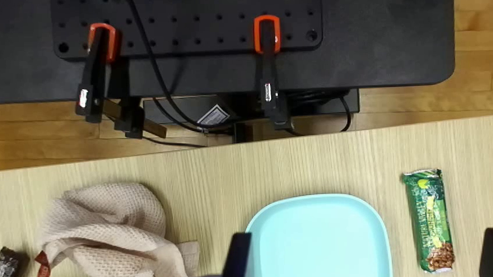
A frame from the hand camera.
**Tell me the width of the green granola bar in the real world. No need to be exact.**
0.04 m or so.

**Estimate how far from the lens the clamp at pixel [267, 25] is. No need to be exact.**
Estimated at 0.48 m.

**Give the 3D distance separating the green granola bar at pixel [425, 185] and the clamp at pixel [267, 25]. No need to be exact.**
Roughly 0.27 m.

